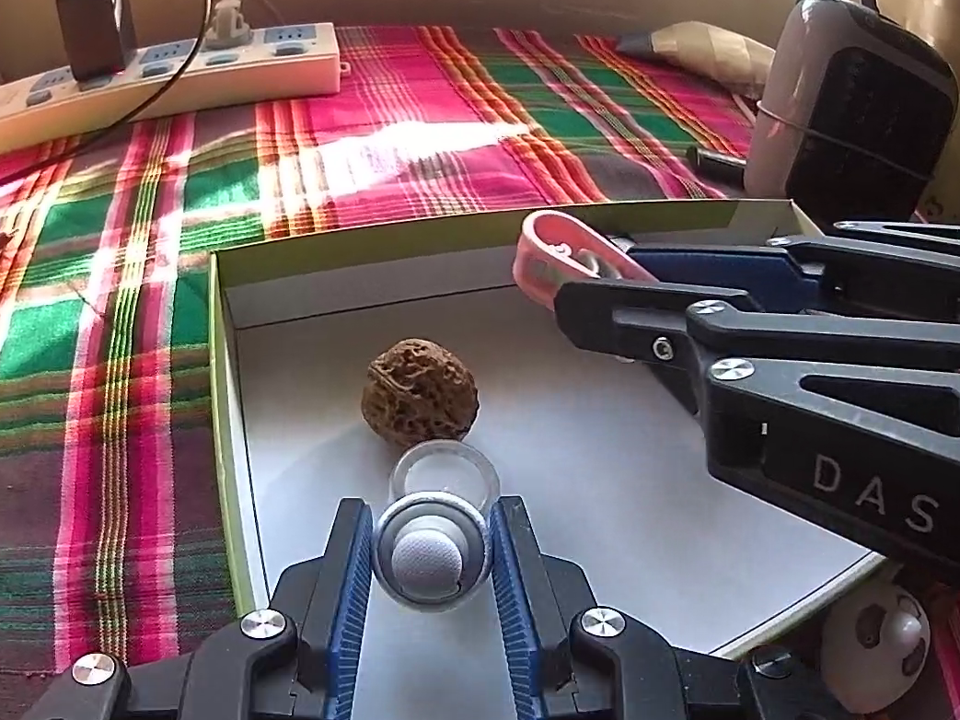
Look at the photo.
Assuming the lens faces north, is the pink clip east or west of the power strip?
1) east
2) west
1)

With the least rotation, the arm should get the power strip off the edge of the image. Should the camera yaw left or right?
1) left
2) right
2)

Is the plaid cloth at pixel <21, 507> closer to the image's right edge than to its left edge?
1) no
2) yes
1)

